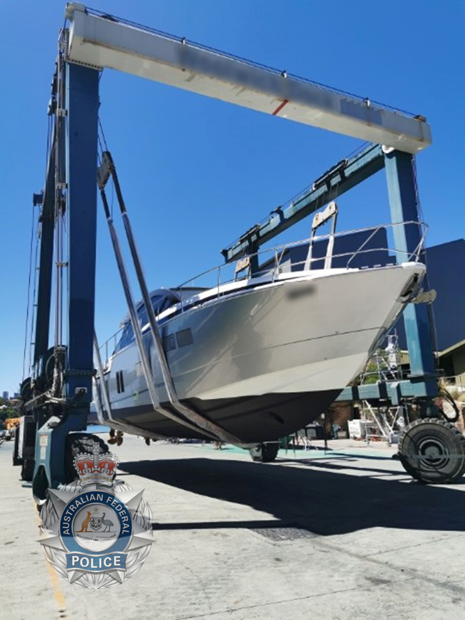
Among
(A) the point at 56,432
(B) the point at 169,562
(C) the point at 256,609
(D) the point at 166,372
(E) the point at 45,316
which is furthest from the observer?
(E) the point at 45,316

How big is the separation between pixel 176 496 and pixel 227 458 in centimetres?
724

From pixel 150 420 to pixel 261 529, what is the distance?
454cm

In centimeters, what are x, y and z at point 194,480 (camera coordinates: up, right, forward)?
(-351, -79, 958)

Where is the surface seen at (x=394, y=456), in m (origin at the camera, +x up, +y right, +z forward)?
(-3.35, 3.68, 10.62)

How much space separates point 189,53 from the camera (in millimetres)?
8000

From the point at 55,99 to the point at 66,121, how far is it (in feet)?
9.30

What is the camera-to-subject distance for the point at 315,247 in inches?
553

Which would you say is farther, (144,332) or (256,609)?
(144,332)

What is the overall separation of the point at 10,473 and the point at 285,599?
11.1m

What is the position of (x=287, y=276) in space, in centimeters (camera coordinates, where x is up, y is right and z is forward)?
(46, 75, 642)

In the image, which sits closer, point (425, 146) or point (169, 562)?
point (169, 562)

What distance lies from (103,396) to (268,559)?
829cm

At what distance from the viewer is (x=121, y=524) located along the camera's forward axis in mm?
4996

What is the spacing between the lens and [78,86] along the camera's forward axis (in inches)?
286

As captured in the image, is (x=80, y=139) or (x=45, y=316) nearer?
(x=80, y=139)

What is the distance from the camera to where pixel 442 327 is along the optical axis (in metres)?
36.5

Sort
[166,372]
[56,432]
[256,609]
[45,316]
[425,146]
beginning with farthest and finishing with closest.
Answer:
1. [45,316]
2. [425,146]
3. [166,372]
4. [56,432]
5. [256,609]

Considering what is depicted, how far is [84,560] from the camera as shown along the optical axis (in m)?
4.14

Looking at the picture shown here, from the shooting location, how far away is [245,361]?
644cm

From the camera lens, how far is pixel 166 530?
5355 millimetres

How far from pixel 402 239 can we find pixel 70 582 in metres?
8.22

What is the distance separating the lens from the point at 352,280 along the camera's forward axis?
19.7ft
